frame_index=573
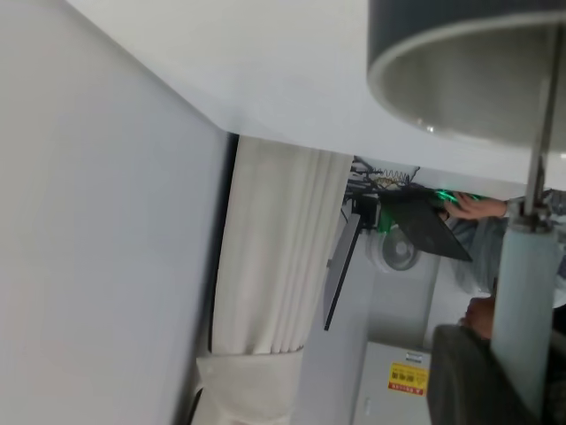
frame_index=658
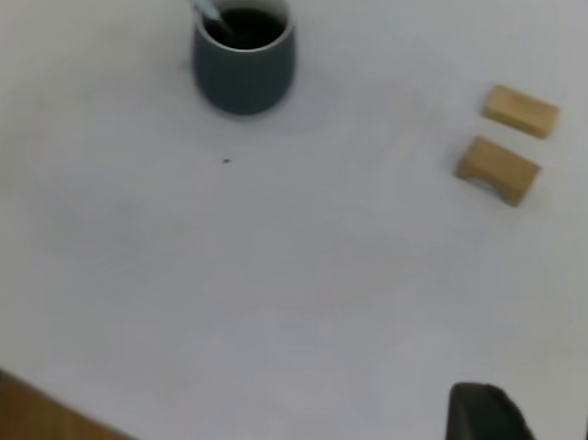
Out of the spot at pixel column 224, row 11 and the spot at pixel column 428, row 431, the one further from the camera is the spot at pixel column 224, row 11.
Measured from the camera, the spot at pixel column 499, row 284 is 62.2 cm away.
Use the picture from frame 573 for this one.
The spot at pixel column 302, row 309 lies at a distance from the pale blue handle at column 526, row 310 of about 73.9 cm.
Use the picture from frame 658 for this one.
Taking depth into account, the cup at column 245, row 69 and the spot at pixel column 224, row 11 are 7.1 cm apart.
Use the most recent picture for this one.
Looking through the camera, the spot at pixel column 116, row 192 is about 63.2 cm away.
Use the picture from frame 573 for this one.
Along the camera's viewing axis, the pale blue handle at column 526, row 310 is 10.9 cm out.
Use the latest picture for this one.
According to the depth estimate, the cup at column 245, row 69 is 61.7 cm from the camera.
